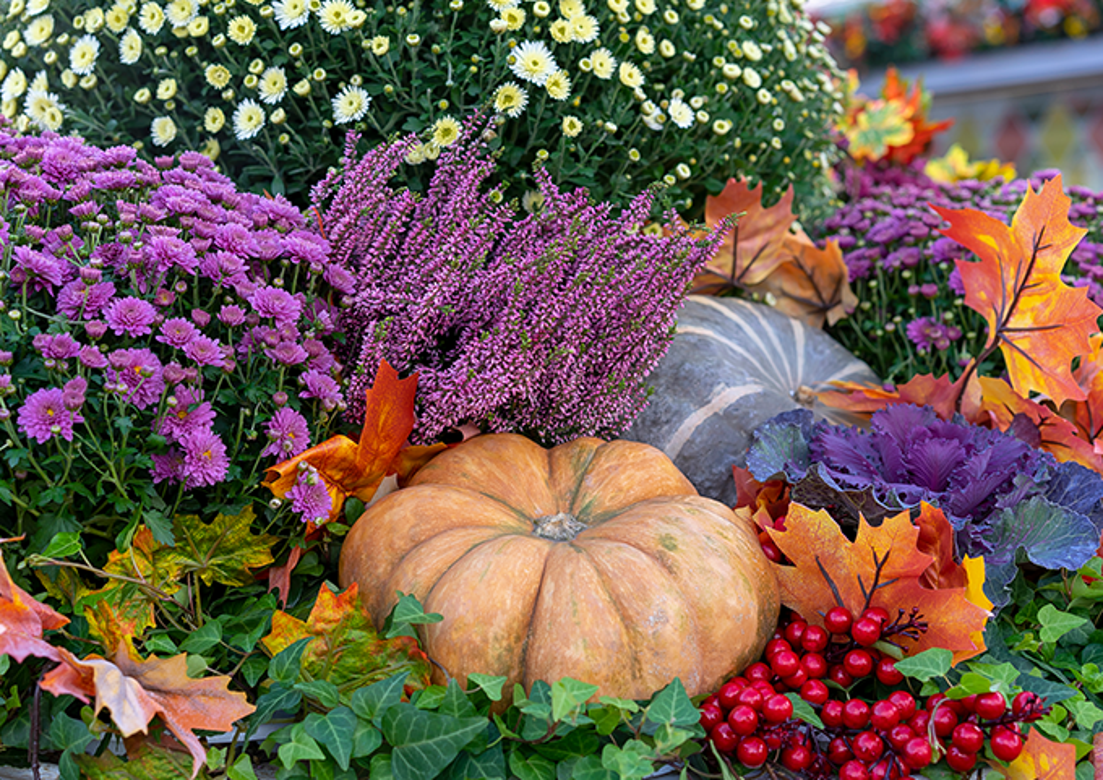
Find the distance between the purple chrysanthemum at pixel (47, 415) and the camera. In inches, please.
31 inches.
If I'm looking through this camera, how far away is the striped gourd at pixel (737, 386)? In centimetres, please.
110 centimetres.
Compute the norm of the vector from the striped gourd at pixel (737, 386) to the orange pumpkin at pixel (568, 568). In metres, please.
0.31 metres.
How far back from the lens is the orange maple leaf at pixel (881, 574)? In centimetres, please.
87 centimetres.
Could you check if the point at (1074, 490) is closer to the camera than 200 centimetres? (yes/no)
Yes.
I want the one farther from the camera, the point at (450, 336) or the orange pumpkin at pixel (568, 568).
The point at (450, 336).
